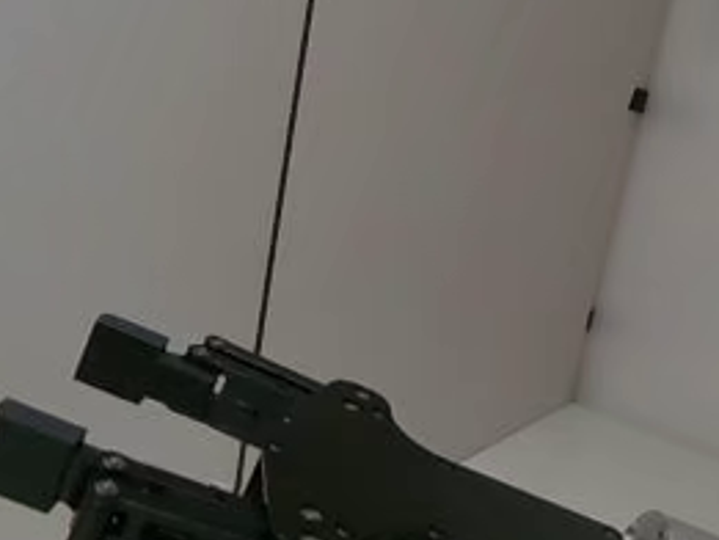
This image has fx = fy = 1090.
Relative to the camera, the point at column 499, row 17 sits at a depth of 0.629 metres.
Judging by eye, the point at column 538, row 194 is 0.737 metres from the camera.
Of the point at column 373, row 235 and the point at column 703, row 398, the camera is farther from the point at column 703, row 398.
Compared with the point at column 158, row 53, the point at column 615, row 326 is farther from the lens by 0.437 metres.
From the viewpoint of this photo, the point at column 585, row 356 is 0.891 metres away.
The point at column 499, row 17 and the point at column 158, row 53 are 0.257 metres apart.
